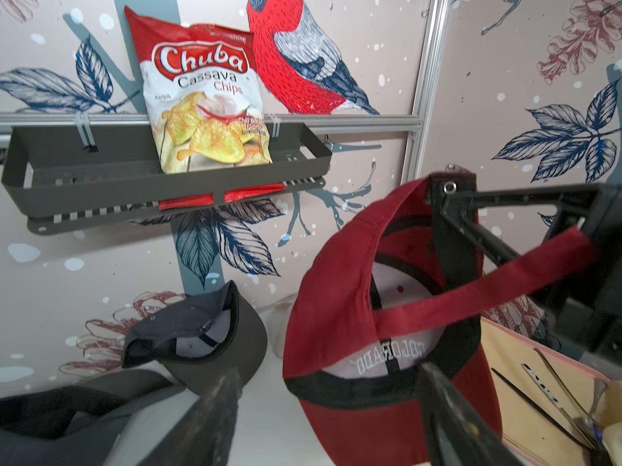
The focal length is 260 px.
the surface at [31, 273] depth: 17.5 inches
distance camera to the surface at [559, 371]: 20.2 inches
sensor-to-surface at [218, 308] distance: 22.6 inches
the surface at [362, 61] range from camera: 23.8 inches
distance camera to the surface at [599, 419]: 17.0 inches
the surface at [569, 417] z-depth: 17.2 inches
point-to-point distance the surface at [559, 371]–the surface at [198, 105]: 31.8 inches
